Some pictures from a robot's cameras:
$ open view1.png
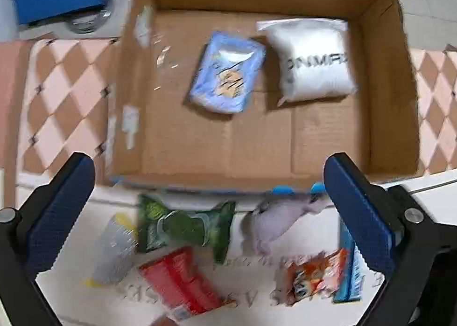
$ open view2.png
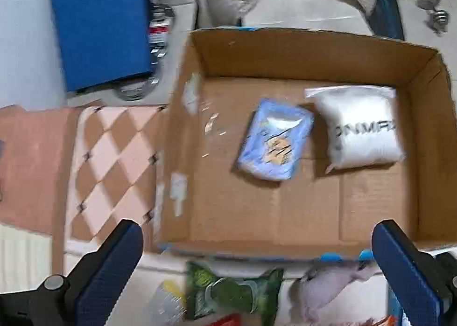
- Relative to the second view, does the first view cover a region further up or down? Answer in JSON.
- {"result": "down"}
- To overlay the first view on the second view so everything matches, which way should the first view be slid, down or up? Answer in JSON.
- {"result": "down"}
